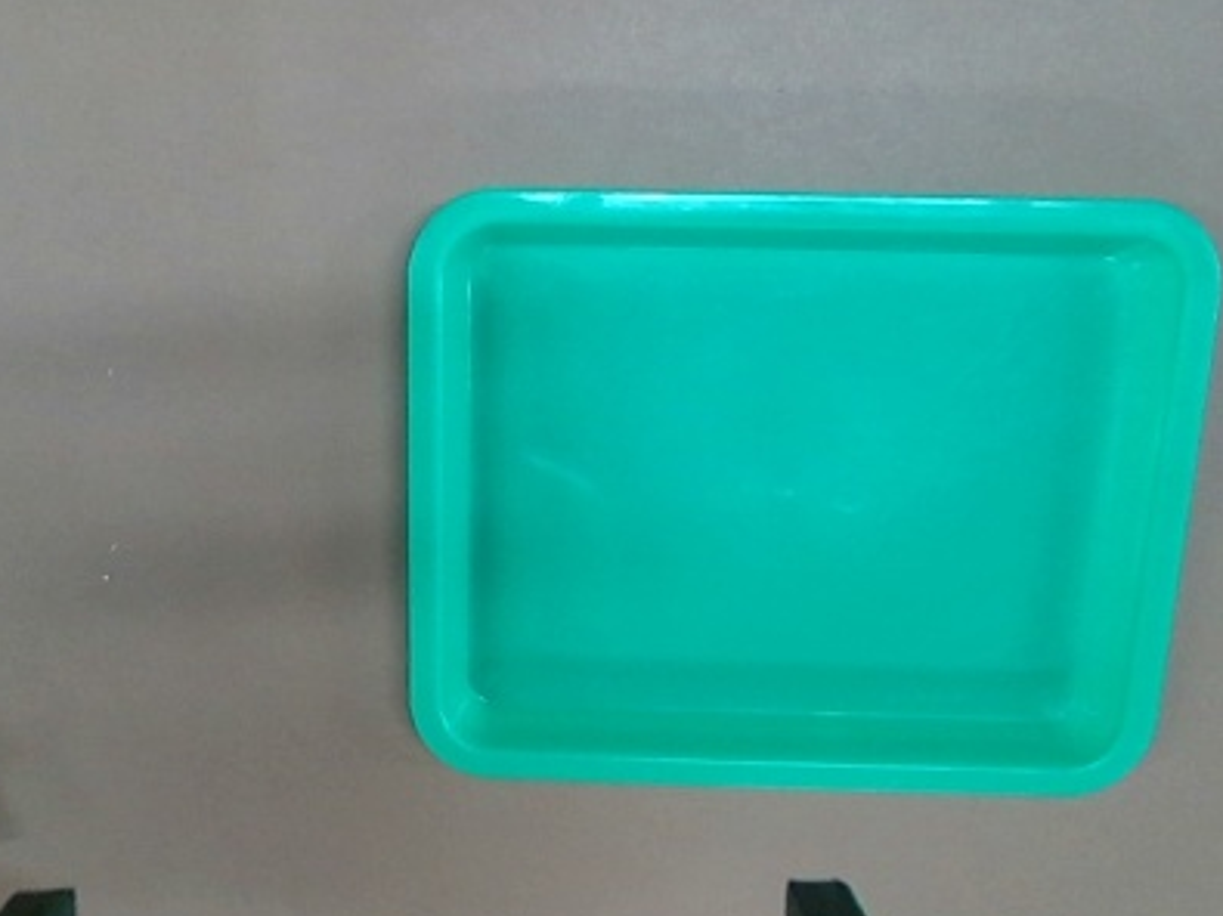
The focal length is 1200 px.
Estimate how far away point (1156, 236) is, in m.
0.485
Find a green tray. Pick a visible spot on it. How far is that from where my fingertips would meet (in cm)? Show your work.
Where the fingertips would meet: pixel (433, 905), depth ≈ 16.4 cm
Green tray: pixel (803, 487), depth ≈ 53.9 cm
Forward = object depth - fingertip depth = 53.9 - 16.4 = 37.5 cm
Right of the fingertips ≈ 14.2 cm
Down from the fingertips ≈ -5.2 cm
Distance = √(forward² + right² + down²) = √(37.5² + 14.2² + (-5.2)²) = 40.4 cm
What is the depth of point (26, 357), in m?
0.543
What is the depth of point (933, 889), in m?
0.581
